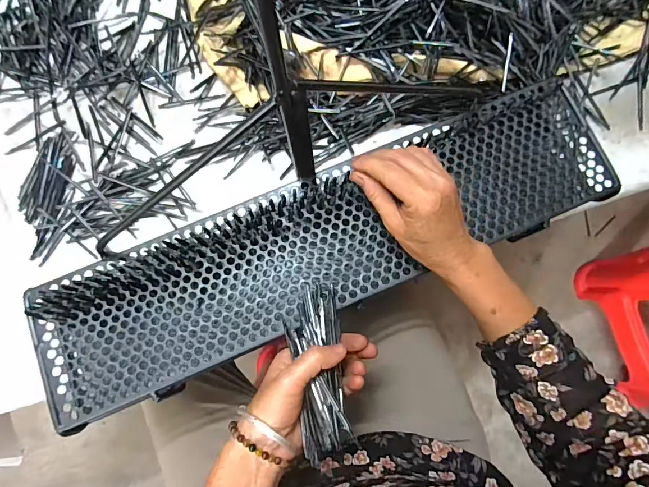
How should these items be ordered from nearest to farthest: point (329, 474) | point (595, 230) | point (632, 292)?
point (329, 474) < point (632, 292) < point (595, 230)

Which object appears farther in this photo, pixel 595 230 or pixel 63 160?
pixel 595 230

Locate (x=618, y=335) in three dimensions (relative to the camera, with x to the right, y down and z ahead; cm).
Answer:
(75.7, 23.6, 97.3)

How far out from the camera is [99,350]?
1.198 feet

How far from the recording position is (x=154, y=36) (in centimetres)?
53.1

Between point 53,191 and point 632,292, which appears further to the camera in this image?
point 632,292

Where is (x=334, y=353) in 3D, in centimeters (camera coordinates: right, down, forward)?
(0.8, 9.4, 32.1)

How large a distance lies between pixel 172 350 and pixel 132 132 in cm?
30.6

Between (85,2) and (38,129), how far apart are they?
202mm

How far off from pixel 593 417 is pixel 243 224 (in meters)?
0.34

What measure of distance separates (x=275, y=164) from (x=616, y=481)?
445 millimetres

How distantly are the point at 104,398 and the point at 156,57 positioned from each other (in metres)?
0.44

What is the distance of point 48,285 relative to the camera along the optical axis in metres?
0.38

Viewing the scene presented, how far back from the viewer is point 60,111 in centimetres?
50.8

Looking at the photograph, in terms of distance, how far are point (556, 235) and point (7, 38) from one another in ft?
4.28

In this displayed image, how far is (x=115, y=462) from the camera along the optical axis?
98.5cm

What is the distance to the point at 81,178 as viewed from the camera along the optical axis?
488mm

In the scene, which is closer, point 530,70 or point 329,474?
point 329,474

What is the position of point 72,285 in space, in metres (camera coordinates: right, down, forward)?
(-0.247, 0.041, 0.370)

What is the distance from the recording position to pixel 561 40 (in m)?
0.50

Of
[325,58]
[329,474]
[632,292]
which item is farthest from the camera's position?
[632,292]

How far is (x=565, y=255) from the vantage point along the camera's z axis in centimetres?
111.2

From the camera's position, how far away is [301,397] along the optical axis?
1.021 feet
